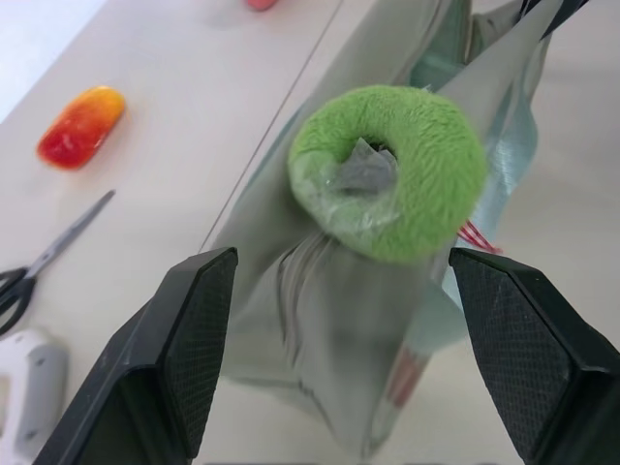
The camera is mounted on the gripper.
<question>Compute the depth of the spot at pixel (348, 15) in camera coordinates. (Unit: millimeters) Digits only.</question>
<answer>414</answer>
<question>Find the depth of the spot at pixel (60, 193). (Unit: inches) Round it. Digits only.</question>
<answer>16</answer>
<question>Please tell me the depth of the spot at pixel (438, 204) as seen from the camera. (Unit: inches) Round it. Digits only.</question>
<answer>3</answer>
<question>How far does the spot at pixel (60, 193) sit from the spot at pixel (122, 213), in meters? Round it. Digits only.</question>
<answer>0.10</answer>
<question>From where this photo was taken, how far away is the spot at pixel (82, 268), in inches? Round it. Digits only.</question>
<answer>14</answer>
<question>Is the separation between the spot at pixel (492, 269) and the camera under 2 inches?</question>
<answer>No.</answer>
